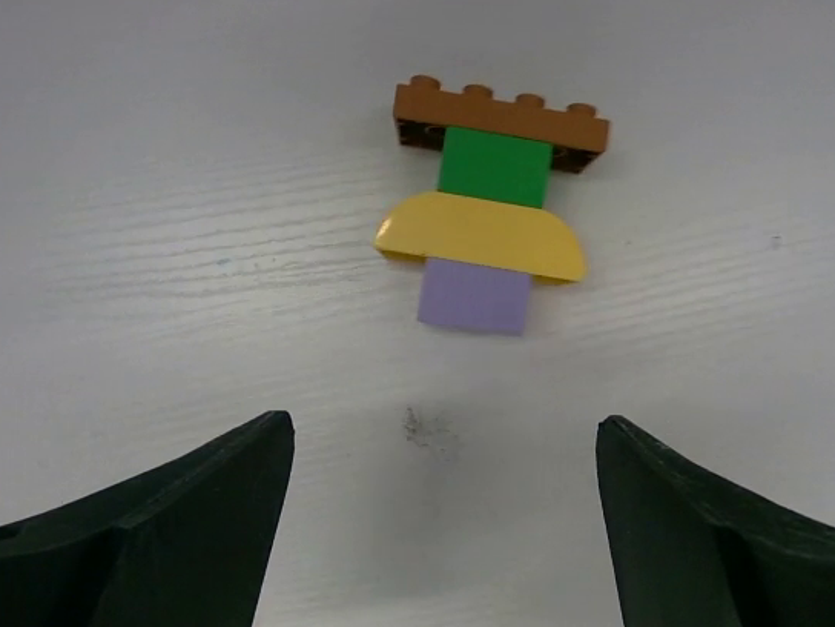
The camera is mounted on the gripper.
Along the tool axis, the orange lego @ (425, 109) sits beyond the tool tip by 0.083 meters.
Measured against the claw, the joined green brick @ (487, 165) lies right.
Depth-wise, along the approach, the joined green brick @ (487, 165) lies in front of the fingers by 0.072 meters.
The forward offset of the lilac brick @ (462, 295) from the gripper's fingertips along the approach axis is 0.045 meters.
The arm's lateral step to align the jaws with the orange lego @ (425, 109) is 0.005 meters to the left.
